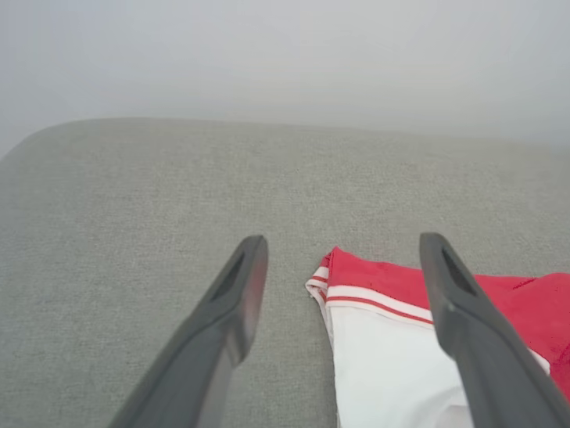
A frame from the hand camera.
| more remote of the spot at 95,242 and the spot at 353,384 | the spot at 95,242 |
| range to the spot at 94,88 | 66.3 cm |
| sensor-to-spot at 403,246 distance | 34.5 cm |
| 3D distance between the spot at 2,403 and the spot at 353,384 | 21.8 cm |
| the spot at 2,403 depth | 26.8 cm |
